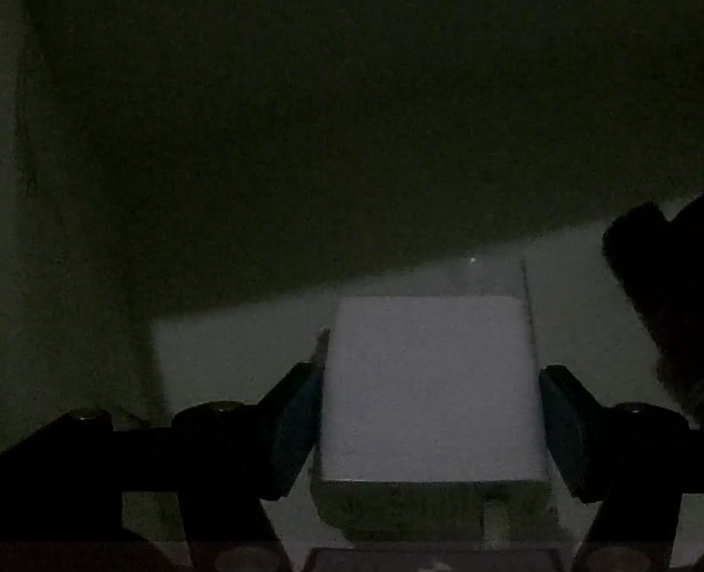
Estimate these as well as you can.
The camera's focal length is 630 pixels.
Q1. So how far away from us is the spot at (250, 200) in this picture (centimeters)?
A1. That's 24.8 cm.

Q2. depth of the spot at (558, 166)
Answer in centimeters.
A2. Depth: 25.5 cm.

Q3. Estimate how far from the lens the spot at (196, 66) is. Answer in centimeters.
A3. Around 21.2 cm.

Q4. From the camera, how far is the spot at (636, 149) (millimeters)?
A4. I'd estimate 260 mm.

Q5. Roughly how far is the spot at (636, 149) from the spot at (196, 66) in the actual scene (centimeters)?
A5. I get 19.2 cm.

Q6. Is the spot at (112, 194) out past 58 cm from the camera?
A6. no

